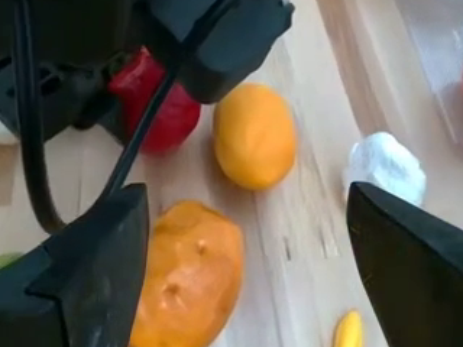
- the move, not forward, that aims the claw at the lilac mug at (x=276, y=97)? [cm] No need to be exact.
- Not in frame
- Find an orange pepper. Give the pixel, then the depth in cm.
- (x=187, y=275), 24 cm
